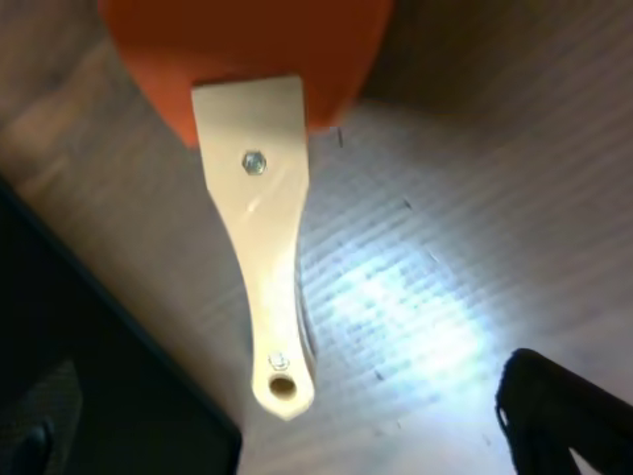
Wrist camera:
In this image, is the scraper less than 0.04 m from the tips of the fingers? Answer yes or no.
No

